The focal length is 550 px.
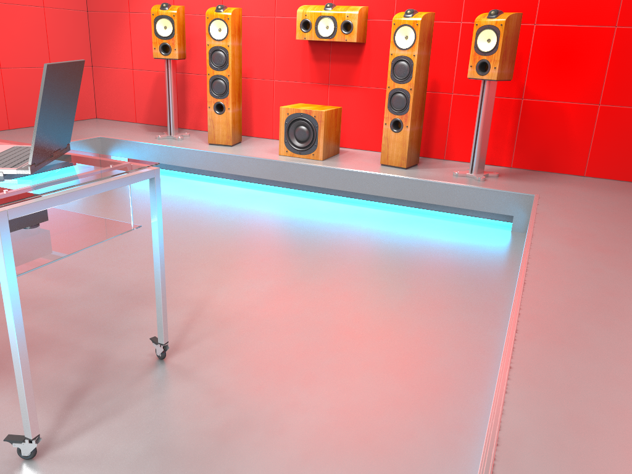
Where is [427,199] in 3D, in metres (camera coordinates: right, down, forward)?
(0.73, -0.25, 3.60)

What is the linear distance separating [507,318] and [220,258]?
1.40m

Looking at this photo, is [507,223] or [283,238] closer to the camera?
[283,238]

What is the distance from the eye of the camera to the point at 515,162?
407cm

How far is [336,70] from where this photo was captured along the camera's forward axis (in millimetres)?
4402

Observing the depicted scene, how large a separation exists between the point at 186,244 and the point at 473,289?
1.50 meters

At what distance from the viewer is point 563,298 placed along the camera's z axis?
1920mm

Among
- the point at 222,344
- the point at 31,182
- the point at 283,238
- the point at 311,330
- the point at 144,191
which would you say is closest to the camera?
the point at 31,182

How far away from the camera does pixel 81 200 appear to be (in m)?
3.64

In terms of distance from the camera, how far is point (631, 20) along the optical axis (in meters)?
3.54

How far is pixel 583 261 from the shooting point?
2.28 m

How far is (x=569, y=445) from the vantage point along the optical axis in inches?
47.0

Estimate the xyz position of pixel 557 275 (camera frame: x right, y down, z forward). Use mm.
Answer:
(932, 149, 2117)

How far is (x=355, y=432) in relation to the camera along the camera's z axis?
5.17ft

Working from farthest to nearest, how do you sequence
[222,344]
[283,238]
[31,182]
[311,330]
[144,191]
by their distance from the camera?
[144,191], [283,238], [311,330], [222,344], [31,182]

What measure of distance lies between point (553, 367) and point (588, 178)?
2810 millimetres

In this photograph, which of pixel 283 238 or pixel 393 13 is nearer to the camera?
pixel 283 238

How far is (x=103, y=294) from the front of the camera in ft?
7.68

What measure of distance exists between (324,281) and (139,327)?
2.89 ft

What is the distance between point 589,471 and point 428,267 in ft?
5.62

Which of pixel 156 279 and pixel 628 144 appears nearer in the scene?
pixel 156 279

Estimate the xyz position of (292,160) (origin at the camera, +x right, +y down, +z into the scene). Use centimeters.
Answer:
(-17, -56, 399)

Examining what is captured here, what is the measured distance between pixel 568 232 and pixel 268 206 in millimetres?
1890
